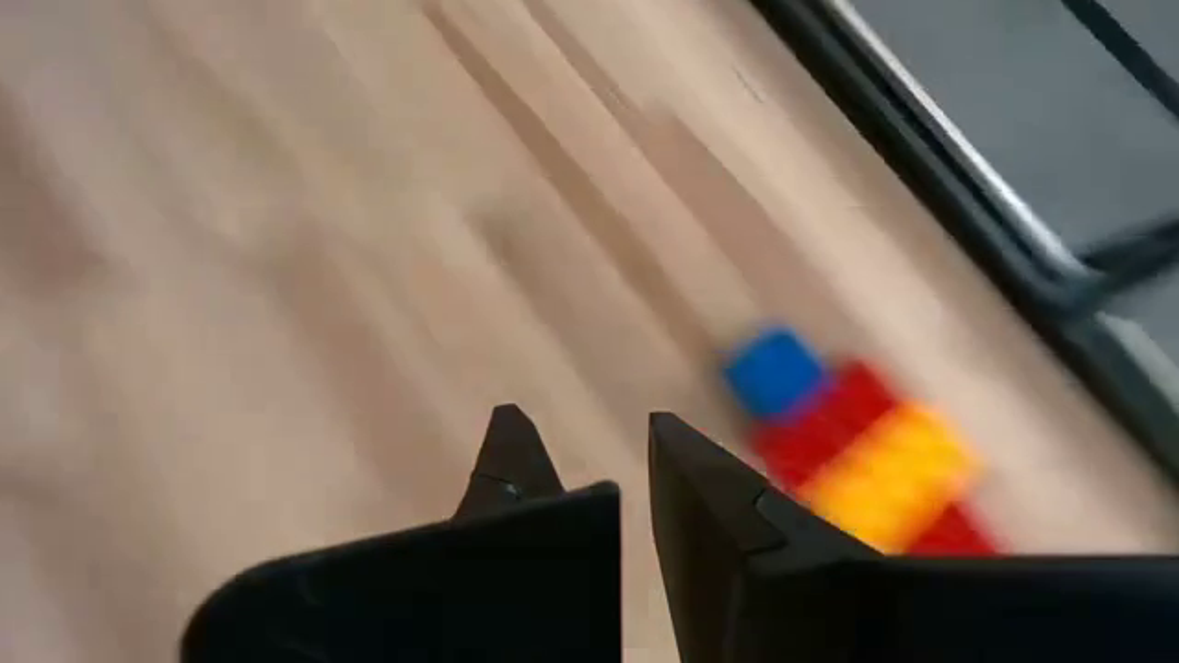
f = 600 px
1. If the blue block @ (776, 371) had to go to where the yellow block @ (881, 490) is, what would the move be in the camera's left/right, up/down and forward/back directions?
1.6 inches right / 1.9 inches down / 0.4 inches back.
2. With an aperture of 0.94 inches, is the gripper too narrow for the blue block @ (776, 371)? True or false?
True.
